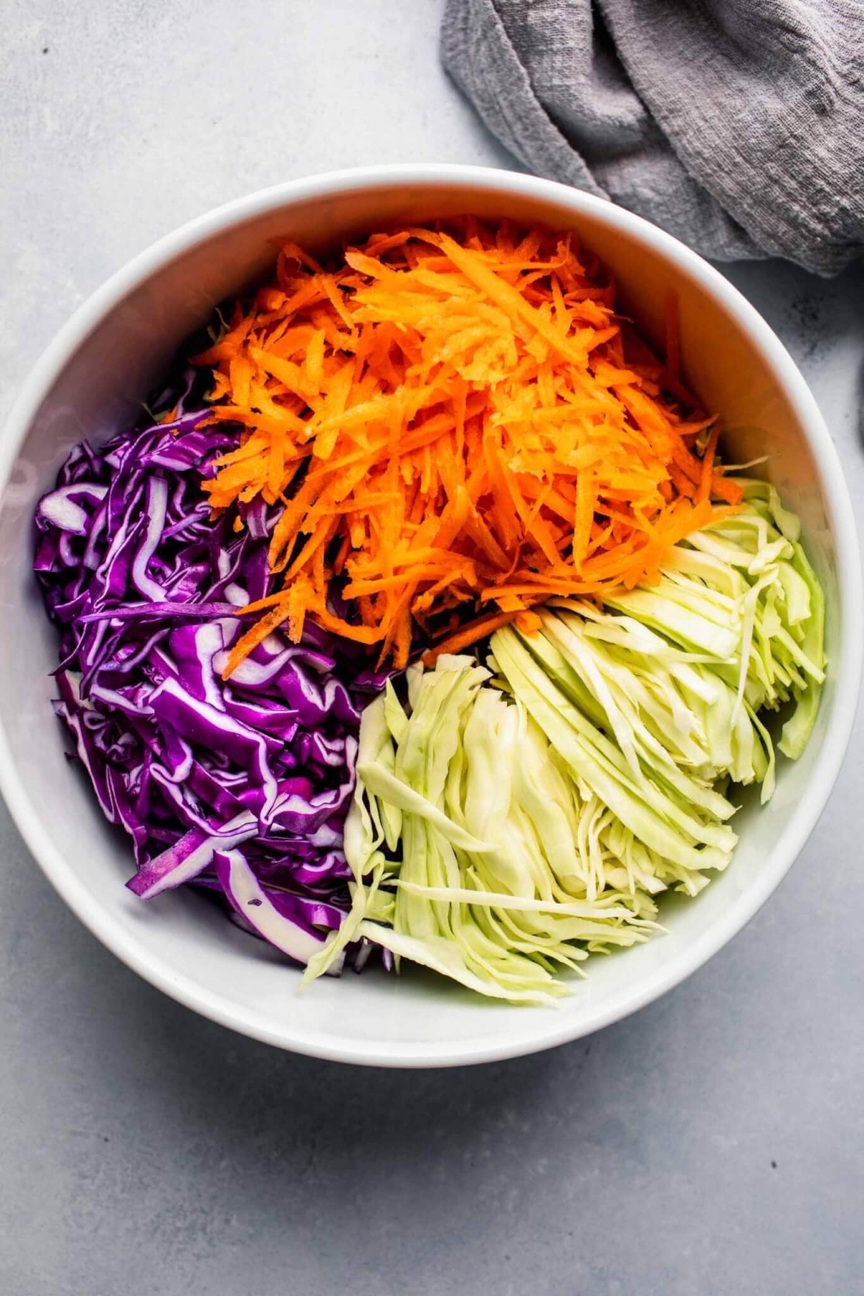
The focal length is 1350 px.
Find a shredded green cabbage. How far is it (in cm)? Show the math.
Location: (582, 764)
Edge pixels: (306, 978), (811, 569)
Apparent size = sqrt((811 - 306)^2 + (978 - 569)^2) = 650 px
Actual size ≈ 20.6 cm
Distance from the camera = focal length * actual size / apparent size = 1350 * 20.6 / 650 = 42.8 cm
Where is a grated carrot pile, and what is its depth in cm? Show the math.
Location: (452, 436)
Edge pixels: (215, 420), (713, 451)
Apparent size = sqrt((713 - 215)^2 + (451 - 420)^2) = 499 px
Actual size ≈ 15.2 cm
Distance from the camera = focal length * actual size / apparent size = 1350 * 15.2 / 499 = 41.1 cm
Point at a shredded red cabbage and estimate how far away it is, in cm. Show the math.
Location: (174, 700)
Edge pixels: (112, 441), (303, 959)
Apparent size = sqrt((303 - 112)^2 + (959 - 441)^2) = 552 px
Actual size ≈ 17.4 cm
Distance from the camera = focal length * actual size / apparent size = 1350 * 17.4 / 552 = 42.6 cm
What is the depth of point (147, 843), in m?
0.430
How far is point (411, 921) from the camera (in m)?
0.436
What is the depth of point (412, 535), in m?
0.409
